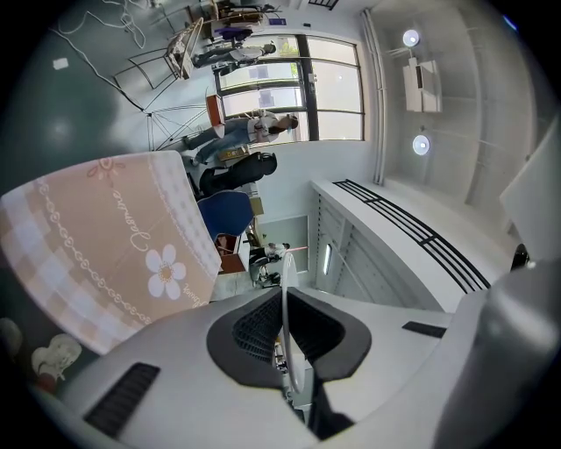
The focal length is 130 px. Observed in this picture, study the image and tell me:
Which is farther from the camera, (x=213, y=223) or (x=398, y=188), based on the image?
(x=398, y=188)

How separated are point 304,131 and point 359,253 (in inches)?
135.35

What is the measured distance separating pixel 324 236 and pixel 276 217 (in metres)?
1.69

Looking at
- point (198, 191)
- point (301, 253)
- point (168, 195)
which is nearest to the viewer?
point (168, 195)

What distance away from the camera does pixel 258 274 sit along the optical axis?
4277 millimetres

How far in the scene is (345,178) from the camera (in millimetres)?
3885

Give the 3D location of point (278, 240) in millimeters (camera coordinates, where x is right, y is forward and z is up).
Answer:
(-126, 4822, -647)

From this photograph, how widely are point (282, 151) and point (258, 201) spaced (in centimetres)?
157.3

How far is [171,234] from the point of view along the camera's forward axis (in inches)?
14.43

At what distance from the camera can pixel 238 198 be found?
1123 mm

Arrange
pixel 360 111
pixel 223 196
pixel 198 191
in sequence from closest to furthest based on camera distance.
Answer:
pixel 223 196 < pixel 198 191 < pixel 360 111

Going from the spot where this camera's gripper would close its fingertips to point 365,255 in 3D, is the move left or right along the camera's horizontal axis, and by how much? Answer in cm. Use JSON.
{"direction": "right", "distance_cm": 154.2}

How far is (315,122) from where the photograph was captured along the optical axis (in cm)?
313.0

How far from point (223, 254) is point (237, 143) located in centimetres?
152.8

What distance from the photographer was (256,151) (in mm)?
3212

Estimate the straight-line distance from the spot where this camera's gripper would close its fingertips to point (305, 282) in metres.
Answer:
6.74

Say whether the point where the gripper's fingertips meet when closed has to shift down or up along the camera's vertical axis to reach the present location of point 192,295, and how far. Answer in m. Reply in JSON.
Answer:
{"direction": "down", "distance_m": 0.214}

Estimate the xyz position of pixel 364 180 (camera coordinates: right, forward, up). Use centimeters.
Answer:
(280.1, 395.8, 146.3)

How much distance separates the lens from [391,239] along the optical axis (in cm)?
142.1

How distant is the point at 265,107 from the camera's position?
285.6 centimetres

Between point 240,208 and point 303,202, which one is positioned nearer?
point 240,208

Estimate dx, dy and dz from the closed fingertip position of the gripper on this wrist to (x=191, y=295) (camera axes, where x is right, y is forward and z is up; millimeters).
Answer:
(-336, 281, -209)

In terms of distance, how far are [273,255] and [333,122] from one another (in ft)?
13.78

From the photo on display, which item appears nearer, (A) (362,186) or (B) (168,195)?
(B) (168,195)

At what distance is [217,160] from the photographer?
8.865ft

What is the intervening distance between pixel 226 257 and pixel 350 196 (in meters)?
2.58

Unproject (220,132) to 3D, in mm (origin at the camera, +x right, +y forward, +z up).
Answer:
(-552, 995, 816)
